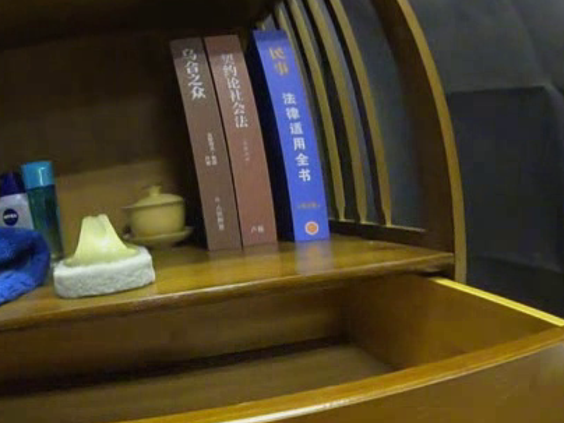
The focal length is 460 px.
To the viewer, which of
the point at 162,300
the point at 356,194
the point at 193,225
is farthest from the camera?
the point at 193,225

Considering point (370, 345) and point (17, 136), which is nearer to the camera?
point (370, 345)

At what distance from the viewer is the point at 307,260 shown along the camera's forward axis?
1.176 feet

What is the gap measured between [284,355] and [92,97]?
457 mm

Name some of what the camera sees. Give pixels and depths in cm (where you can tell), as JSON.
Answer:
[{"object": "countertop", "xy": [284, 265]}, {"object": "saucer", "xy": [161, 240], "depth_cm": 51.4}]

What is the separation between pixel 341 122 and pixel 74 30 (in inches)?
14.87

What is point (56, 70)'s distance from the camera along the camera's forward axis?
0.566 metres

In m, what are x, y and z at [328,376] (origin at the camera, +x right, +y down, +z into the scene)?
(0.047, 0.158, 0.375)

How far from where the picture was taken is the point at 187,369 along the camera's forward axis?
1.289 ft

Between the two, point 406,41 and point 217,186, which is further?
point 217,186

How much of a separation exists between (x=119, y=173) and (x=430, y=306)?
0.439 m

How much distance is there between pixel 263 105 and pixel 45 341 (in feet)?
1.186

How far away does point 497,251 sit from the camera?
2.811ft

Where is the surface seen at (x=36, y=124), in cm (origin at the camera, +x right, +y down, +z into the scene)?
(-31.5, -15.3, 55.4)

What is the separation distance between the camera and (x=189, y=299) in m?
0.270

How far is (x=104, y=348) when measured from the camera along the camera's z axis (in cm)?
38.6

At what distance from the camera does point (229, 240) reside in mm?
476

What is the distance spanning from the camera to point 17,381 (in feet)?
1.165
